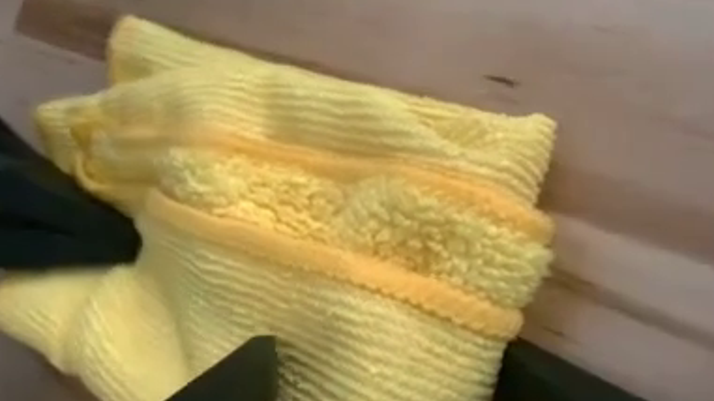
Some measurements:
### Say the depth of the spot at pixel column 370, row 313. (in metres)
The camera is 0.102 metres from the spot at pixel column 370, row 313.

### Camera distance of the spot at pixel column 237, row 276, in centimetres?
Roughly 11.9 centimetres.

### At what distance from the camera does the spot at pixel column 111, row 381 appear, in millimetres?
Close to 132 millimetres.

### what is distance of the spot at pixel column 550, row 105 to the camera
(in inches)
The depth is 4.6 inches.

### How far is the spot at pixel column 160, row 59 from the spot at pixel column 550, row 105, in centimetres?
About 9.9 centimetres apart.

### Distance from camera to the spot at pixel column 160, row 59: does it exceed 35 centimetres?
Nope.

